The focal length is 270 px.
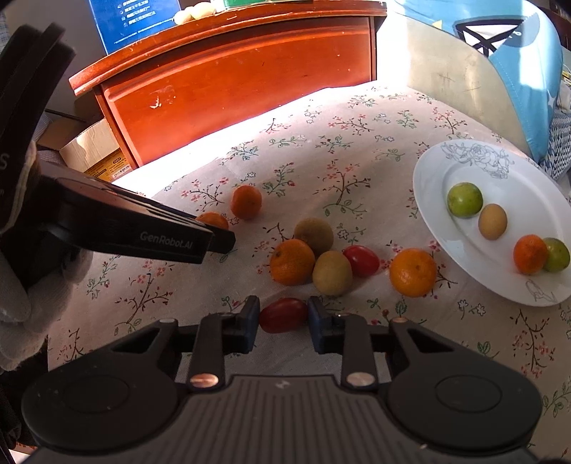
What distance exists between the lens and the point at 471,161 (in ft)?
0.741

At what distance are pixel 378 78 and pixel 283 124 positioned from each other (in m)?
0.252

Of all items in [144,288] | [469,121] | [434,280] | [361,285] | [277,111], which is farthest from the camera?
[277,111]

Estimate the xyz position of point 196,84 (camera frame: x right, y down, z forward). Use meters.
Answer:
(-0.117, -0.214, 0.307)

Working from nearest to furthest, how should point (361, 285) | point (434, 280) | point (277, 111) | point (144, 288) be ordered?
point (434, 280) → point (361, 285) → point (144, 288) → point (277, 111)

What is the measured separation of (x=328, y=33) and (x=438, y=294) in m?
0.397

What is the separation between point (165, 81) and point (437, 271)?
0.375 m

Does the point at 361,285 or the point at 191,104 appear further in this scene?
the point at 191,104

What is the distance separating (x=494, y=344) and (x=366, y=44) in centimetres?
47.0

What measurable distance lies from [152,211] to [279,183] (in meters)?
0.160

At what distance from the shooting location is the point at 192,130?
1.151 ft

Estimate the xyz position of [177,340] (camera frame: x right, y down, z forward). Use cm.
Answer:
(-3.6, 3.5, 8.3)

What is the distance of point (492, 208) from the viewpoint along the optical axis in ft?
0.535

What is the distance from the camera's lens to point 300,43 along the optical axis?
0.320 m

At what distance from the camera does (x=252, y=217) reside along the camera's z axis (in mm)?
237

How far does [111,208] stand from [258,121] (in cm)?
31.7

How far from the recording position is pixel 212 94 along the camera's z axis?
1.071 feet

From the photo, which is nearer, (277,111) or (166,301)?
(166,301)

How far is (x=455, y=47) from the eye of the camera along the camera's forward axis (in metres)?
0.239

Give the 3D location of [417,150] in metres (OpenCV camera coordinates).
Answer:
(0.153, -0.102, 0.261)

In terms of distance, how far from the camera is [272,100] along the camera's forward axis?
1.222 ft

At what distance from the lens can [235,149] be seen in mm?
315
